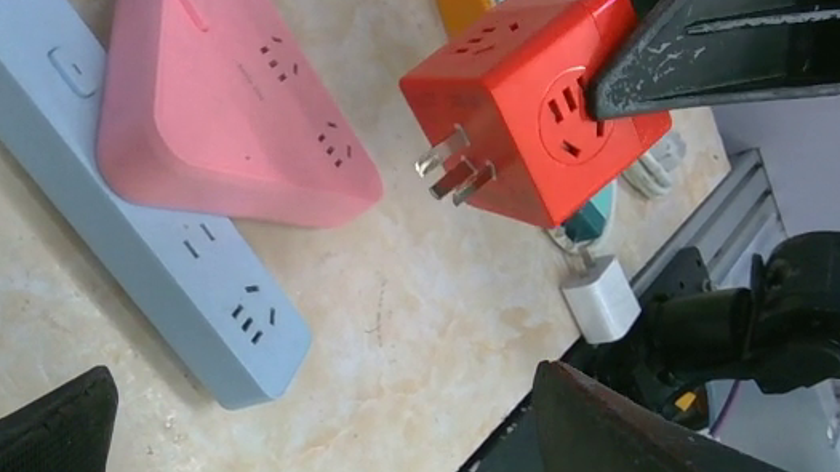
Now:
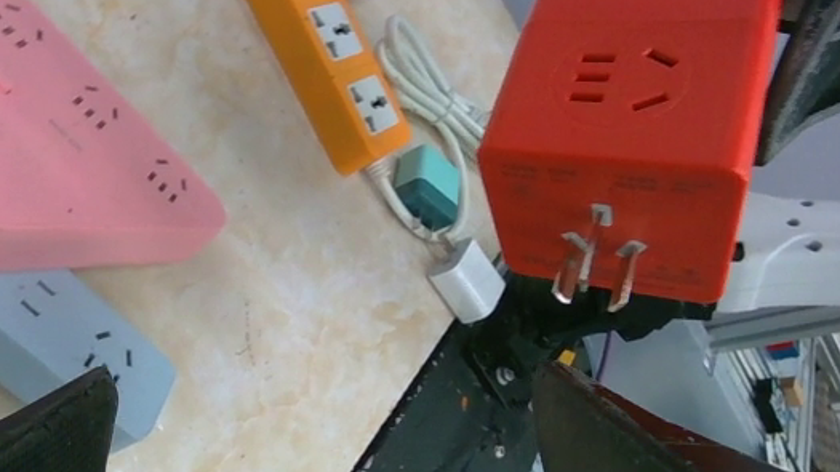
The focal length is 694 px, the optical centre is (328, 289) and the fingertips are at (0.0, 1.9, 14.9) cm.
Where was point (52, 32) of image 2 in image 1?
out of view
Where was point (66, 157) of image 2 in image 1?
[249, 104]
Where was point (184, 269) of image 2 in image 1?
[330, 237]
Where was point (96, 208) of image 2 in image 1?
[270, 160]
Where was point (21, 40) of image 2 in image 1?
out of view
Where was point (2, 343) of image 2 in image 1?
[160, 278]
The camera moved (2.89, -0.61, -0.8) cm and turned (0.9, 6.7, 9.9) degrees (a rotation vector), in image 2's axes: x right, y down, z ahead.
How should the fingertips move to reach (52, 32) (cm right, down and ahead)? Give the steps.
Match in image 1: out of view, so can't triangulate
Estimated depth ~ 28.9 cm
Right of the camera = (x - centre x) * depth / focal length = (52 - 328) * 28.9 / 694 = -11.5 cm
Down from the camera = (y - centre y) * depth / focal length = (32 - 289) * 28.9 / 694 = -10.7 cm
Offset = (right, down, depth) - fingertips = (-11.5, -10.7, 28.9) - (0.0, 1.9, 14.9) = (-11.5, -12.6, 14.0) cm
If I closed now, would that point be between the fingertips? no
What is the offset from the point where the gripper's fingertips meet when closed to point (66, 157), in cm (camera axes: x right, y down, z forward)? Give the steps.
Match in image 1: (249, 104)
Lens distortion: small
Without the rotation = (249, 104) rotated by (-0.9, -6.7, -9.9) degrees = (136, 135)
Disparity in x = 136 - 66 = 70 px
Pixels from centre = 136 - 328 = -192 px
Depth = (focal length * move right - pixels from centre * move ahead) / disparity = (694 * 2.89 - (-192) * (-0.8)) / 70 = (2005.66 - 153.6) / 70 = 1852.06 / 70 = 26.5 cm
Right of the camera = (x - centre x) * depth / focal length = (66 - 328) * 26.5 / 694 = -10.0 cm
Down from the camera = (y - centre y) * depth / focal length = (157 - 289) * 26.5 / 694 = -5.0 cm
Offset = (right, down, depth) - fingertips = (-10.0, -5.0, 26.5) - (0.0, 1.9, 14.9) = (-10.0, -6.9, 11.6) cm
If I closed now, would that point be between the fingertips? no
